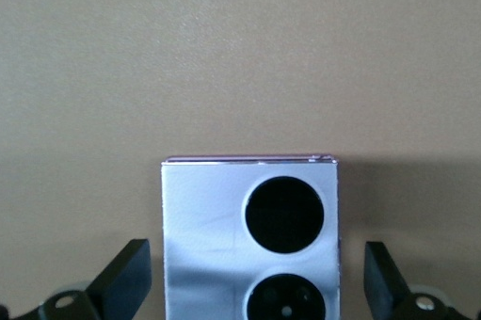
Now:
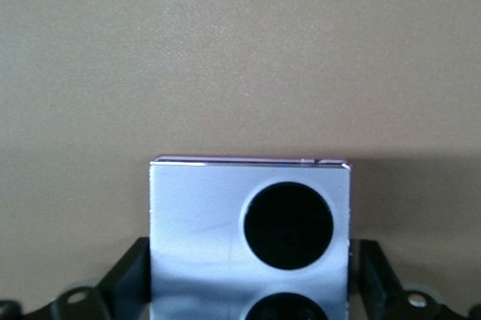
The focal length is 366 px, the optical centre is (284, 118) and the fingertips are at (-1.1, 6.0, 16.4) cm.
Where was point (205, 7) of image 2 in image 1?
[217, 22]
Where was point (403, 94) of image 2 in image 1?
[393, 100]
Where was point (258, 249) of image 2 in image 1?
[258, 236]
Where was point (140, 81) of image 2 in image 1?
[159, 88]
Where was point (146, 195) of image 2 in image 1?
[158, 192]
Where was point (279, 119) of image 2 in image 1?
[283, 122]
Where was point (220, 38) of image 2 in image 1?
[231, 50]
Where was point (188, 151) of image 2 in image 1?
[202, 151]
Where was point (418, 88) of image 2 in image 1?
[406, 95]
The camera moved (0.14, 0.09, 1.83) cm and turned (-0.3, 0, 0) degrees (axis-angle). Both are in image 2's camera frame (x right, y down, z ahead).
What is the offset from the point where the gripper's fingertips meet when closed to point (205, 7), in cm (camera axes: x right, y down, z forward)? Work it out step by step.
Same point in image 1: (217, 22)
Lens distortion: small, but the parallax is too slight for a reliable depth
Depth: about 14.8 cm
Right of the camera = (x - centre x) * depth / focal length = (205 - 284) * 14.8 / 366 = -3.2 cm
Down from the camera = (y - centre y) * depth / focal length = (7 - 118) * 14.8 / 366 = -4.5 cm
From the fingertips = (right, down, depth) - fingertips = (-3.2, -4.5, 14.8) - (-1.1, 6.0, 16.4) = (-2.1, -10.5, -1.6) cm
Is that point where the fingertips would close? no
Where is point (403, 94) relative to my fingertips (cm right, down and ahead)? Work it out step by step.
Same point in image 1: (393, 100)
Lens distortion: small
With the camera's turn undone = (393, 100) rotated by (0.3, 0, 0) degrees = (393, 98)
Disparity in x = 393 - 403 = -10 px
Pixels from centre = 393 - 284 = 109 px
Depth = (focal length * move right - pixels from centre * move ahead) / disparity = (366 * 0.14 - 109 * 1.83) / (-10) = (51.24 - 199.47) / (-10) = -148.23 / (-10) = 14.8 cm
Right of the camera = (x - centre x) * depth / focal length = (403 - 284) * 14.8 / 366 = 4.8 cm
Down from the camera = (y - centre y) * depth / focal length = (94 - 118) * 14.8 / 366 = -1.0 cm
From the fingertips = (right, down, depth) - fingertips = (4.8, -1.0, 14.8) - (-1.1, 6.0, 16.4) = (5.9, -7.0, -1.6) cm
Is that point where the fingertips would close? no
